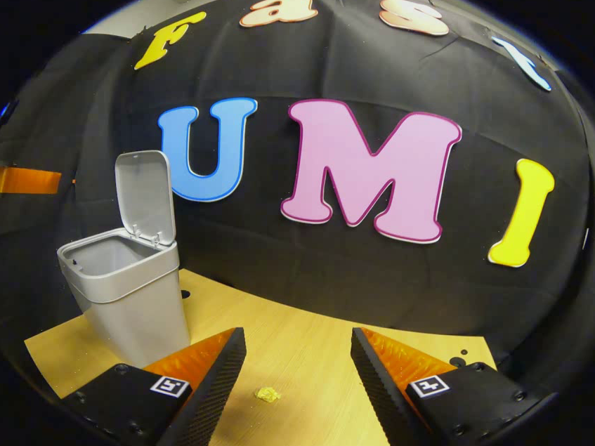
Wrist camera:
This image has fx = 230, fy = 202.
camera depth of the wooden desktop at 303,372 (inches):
15.8
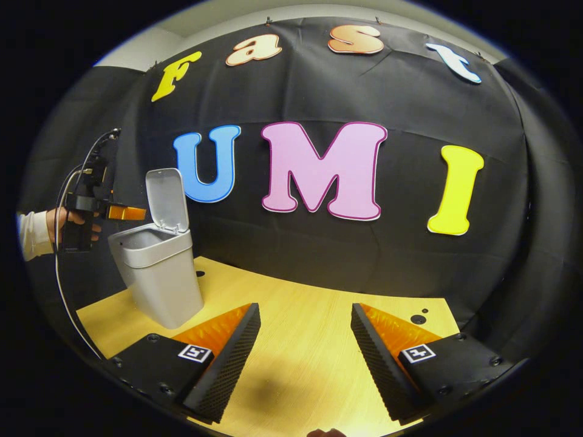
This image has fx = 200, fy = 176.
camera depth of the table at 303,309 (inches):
22.2
